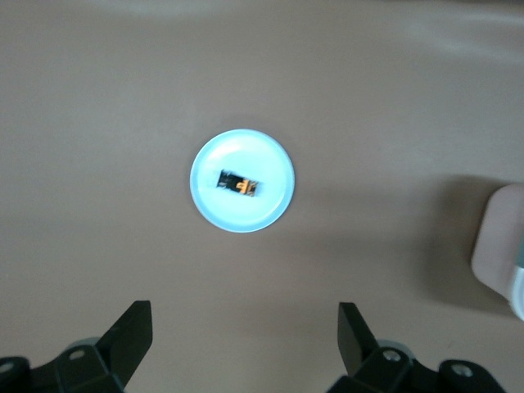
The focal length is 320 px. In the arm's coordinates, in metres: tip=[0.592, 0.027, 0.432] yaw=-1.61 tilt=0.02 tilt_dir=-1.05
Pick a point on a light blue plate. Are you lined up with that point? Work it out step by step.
Light blue plate: pixel (246, 153)
Spot straight below the gripper: (255, 215)
Error right in the picture ≈ -0.013 m
Error up in the picture ≈ 0.116 m
Picture right, in the arm's axes = (cos(yaw), sin(yaw)) = (cos(-1.61), sin(-1.61)) = (-0.039, -0.999)
Picture up, in the arm's axes = (-sin(yaw), cos(yaw)) = (0.999, -0.039)
Move = error right × picture right + error up × picture up = -0.013 × (-0.039, -0.999) + 0.116 × (0.999, -0.039) = (0.116, 0.008) m
Goal = tip + move = (0.592, 0.027) + (0.116, 0.008) = (0.708, 0.035) m
Length of the move = √(0.116² + 0.008²) = 0.116 m
Lined up (within 0.02 m)? 0.116 ≥ 0.02, so no
